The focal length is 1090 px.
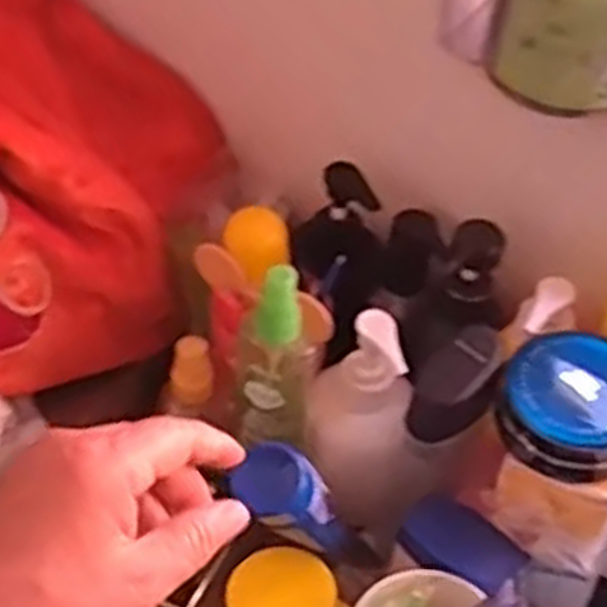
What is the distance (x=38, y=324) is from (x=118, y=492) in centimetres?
25.9

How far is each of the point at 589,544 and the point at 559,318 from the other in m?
0.12

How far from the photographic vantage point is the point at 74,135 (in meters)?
0.63

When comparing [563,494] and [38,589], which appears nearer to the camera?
[38,589]

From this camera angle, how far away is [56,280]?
24.58 inches

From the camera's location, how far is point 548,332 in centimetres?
56.5

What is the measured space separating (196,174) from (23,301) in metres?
0.13

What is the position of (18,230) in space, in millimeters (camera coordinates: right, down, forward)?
(-155, -39, 604)

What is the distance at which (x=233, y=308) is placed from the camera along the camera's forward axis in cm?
61.7

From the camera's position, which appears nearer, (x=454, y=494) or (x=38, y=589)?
(x=38, y=589)

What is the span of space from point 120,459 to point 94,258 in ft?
0.82

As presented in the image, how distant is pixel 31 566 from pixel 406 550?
0.26m

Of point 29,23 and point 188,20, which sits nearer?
point 29,23

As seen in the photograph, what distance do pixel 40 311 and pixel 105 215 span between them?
0.07 metres

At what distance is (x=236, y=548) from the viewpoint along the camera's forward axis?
0.58 metres

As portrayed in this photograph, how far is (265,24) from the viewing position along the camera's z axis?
1058 mm

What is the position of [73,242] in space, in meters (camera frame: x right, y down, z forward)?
(-0.127, -0.033, 0.615)

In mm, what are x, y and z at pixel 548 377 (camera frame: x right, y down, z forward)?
(122, 37, 545)

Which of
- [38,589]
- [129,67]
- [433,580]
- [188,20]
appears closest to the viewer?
[38,589]

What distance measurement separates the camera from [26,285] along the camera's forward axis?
0.62 metres

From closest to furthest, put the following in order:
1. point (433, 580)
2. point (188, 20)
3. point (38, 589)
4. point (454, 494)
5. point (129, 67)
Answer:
point (38, 589) < point (433, 580) < point (454, 494) < point (129, 67) < point (188, 20)

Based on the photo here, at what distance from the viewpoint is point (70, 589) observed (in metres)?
0.37

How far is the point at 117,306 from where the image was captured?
2.132 ft
